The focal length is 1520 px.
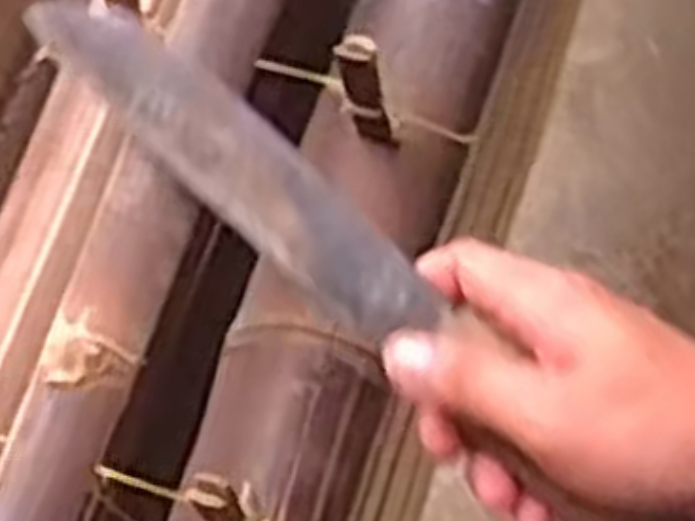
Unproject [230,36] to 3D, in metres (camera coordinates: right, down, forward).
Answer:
(-0.046, -0.087, 0.596)

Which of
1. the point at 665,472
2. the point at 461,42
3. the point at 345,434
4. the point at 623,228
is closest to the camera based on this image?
the point at 665,472

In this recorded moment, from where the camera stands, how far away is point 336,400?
62.2cm

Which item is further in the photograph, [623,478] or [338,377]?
[338,377]

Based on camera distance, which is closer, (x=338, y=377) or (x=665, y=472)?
(x=665, y=472)

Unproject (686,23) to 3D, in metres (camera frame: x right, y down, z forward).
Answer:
(0.391, -0.273, 1.763)

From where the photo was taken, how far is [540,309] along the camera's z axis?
1.635ft

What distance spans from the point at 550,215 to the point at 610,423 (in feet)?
3.851

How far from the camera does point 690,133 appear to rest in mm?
1717

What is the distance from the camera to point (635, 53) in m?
1.716

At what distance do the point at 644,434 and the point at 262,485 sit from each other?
0.194 metres

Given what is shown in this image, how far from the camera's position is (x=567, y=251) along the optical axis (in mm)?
1620

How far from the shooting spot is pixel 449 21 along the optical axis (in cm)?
68.7

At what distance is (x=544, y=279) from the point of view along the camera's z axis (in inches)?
19.70

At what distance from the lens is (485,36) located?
69.8cm

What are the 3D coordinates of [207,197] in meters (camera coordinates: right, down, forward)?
(-0.051, -0.023, 0.550)

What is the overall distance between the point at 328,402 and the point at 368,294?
0.107 metres

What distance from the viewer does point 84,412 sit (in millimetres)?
535

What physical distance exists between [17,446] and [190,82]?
144 millimetres

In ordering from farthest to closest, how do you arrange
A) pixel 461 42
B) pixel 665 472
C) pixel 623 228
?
pixel 623 228 > pixel 461 42 > pixel 665 472

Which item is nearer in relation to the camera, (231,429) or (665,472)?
(665,472)

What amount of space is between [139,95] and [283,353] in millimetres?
136

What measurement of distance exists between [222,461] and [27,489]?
0.386ft
